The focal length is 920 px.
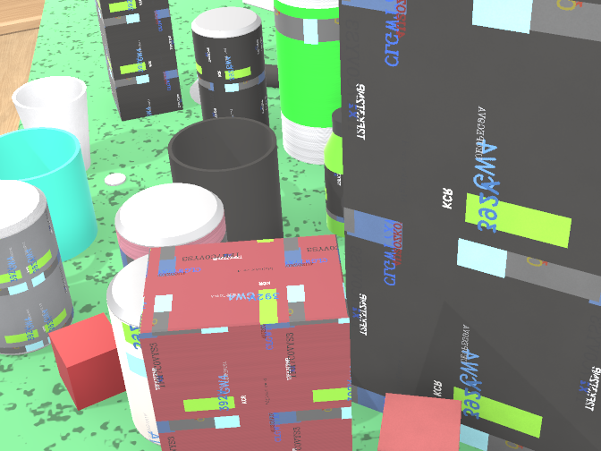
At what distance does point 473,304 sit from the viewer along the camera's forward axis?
0.515m

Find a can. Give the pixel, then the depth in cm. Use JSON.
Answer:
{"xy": [231, 63], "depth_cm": 84.7}

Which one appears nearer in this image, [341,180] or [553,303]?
[553,303]

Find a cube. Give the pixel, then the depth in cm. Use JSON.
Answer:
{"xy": [88, 361], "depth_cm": 60.4}

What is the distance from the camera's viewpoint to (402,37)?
447mm

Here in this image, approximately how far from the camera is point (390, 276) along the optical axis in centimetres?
53.6

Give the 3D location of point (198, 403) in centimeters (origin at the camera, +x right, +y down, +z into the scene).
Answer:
(-5.1, 8.9, 45.7)

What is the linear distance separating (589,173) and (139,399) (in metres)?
0.303

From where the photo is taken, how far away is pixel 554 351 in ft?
1.653

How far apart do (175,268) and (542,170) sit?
189 millimetres

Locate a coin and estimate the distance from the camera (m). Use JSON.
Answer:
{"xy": [114, 179], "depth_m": 0.860}

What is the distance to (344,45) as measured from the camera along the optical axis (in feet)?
1.531

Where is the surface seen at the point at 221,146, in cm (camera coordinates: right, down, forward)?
(-6.7, -6.7, 77.0)

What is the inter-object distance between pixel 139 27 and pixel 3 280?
0.370 meters

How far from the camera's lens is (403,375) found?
1.887 feet

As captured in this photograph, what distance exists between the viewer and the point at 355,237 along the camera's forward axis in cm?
53.3

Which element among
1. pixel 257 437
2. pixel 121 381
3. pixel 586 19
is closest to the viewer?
pixel 586 19

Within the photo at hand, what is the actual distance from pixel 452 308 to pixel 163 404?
0.175 meters

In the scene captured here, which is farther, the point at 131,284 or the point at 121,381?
the point at 121,381

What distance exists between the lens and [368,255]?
53.6 cm
